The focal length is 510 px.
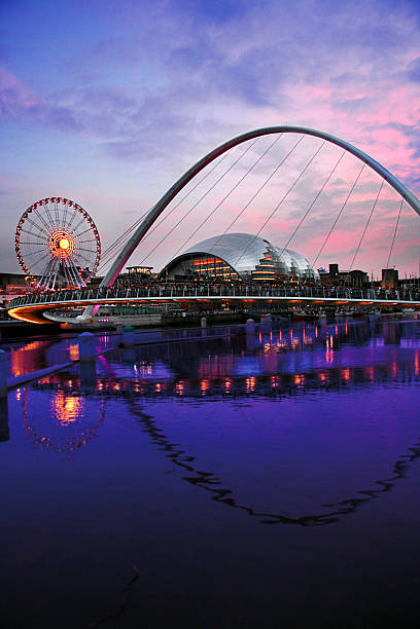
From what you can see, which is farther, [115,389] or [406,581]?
[115,389]

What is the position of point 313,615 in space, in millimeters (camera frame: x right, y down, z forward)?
(840, 2446, 4141)

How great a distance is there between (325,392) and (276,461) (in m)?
8.61

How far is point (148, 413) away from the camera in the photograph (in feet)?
43.9

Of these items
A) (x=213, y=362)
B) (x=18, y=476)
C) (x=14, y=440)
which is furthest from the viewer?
(x=213, y=362)

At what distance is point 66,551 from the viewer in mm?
5312

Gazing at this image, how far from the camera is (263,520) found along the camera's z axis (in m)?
6.04

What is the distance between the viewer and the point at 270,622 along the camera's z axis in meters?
4.05

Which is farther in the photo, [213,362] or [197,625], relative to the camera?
[213,362]

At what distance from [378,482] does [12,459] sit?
242 inches

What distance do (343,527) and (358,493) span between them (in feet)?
3.95

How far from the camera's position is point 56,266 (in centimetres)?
7650

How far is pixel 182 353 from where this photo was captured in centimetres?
3506

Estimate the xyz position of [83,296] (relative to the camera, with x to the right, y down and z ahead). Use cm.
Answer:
(-1665, -238, 6731)

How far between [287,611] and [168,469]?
423 cm

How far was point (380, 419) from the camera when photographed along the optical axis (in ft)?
39.7

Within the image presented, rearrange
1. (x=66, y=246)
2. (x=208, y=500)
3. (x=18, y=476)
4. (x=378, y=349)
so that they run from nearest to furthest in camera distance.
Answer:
(x=208, y=500), (x=18, y=476), (x=378, y=349), (x=66, y=246)

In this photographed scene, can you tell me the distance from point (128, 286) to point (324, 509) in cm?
7061

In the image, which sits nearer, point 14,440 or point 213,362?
point 14,440

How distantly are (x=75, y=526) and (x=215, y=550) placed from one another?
5.76 feet

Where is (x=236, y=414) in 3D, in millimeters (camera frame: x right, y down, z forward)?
(675, 2580, 13102)

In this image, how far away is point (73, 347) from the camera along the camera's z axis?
1716 inches

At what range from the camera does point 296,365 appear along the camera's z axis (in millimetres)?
25984
